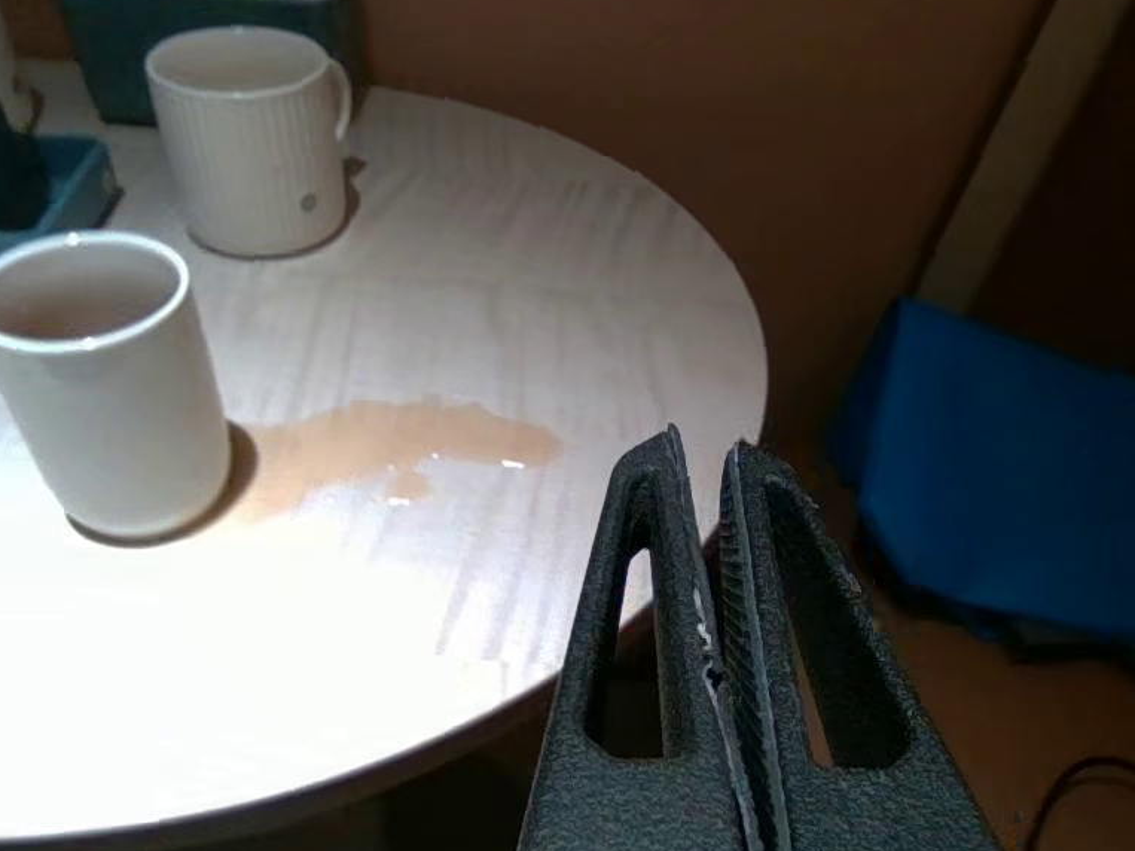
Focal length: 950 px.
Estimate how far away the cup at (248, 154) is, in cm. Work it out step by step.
Actual size: about 12.8 cm
Endpoints: (248, 27), (248, 255)
Apparent size = 255 - 27 = 228 px
Depth = focal length * actual size / apparent size = 950 * 12.8 / 228 = 53.3 cm
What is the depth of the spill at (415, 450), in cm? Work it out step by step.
Actual size: about 13.5 cm
Endpoints: (256, 466), (556, 436)
Apparent size = sqrt((556 - 256)^2 + (466 - 436)^2) = 301 px
Depth = focal length * actual size / apparent size = 950 * 13.5 / 301 = 42.6 cm
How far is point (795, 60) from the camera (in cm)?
72.5
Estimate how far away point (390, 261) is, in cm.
54.7
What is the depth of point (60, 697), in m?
0.33
